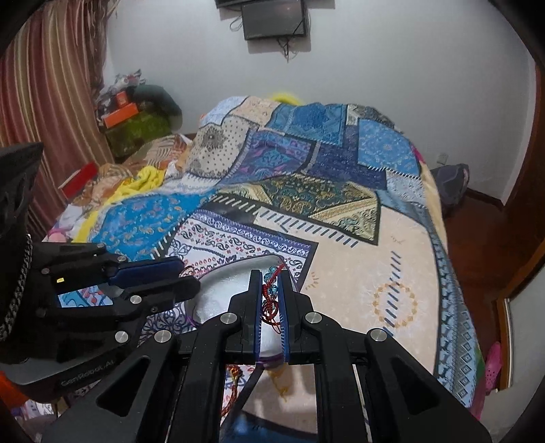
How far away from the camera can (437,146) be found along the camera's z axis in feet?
3.47

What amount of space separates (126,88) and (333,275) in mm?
1812

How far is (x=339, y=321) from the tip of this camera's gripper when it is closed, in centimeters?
10.0

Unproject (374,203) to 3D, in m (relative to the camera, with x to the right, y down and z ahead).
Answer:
(0.164, -0.033, 0.287)

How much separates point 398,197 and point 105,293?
0.57 meters

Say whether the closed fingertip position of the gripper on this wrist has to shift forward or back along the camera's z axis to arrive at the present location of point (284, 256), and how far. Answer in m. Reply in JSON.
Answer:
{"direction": "forward", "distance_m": 0.106}

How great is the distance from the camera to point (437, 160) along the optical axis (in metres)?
1.12

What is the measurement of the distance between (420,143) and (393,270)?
145.3 centimetres

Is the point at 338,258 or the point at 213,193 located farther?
the point at 213,193

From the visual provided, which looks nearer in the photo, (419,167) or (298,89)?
(419,167)

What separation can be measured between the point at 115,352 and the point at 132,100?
174.8cm

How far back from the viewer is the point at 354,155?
542 millimetres

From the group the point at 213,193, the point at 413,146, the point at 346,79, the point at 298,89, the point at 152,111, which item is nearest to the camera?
the point at 213,193

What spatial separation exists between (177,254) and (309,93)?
1366mm

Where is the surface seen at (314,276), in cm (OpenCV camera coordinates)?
(5.2, 5.4, 21.5)

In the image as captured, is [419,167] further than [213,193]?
Yes

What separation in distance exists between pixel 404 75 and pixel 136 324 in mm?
1553

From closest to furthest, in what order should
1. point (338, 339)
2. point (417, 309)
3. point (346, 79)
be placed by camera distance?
point (338, 339), point (417, 309), point (346, 79)

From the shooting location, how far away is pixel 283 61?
1.06m

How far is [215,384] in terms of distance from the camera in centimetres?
4.8

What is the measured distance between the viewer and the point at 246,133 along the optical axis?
59.8 centimetres

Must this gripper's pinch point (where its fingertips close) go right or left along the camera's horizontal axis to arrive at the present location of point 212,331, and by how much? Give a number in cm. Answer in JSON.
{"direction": "left", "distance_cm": 2.1}

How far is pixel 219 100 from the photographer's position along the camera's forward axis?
1388 mm

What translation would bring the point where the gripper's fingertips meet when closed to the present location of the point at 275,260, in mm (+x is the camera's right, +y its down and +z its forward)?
(8, -3, 69)

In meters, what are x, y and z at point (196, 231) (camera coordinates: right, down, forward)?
(-0.090, 0.008, 0.262)

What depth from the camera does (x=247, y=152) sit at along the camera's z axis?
1.885 ft

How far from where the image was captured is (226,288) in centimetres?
18.5
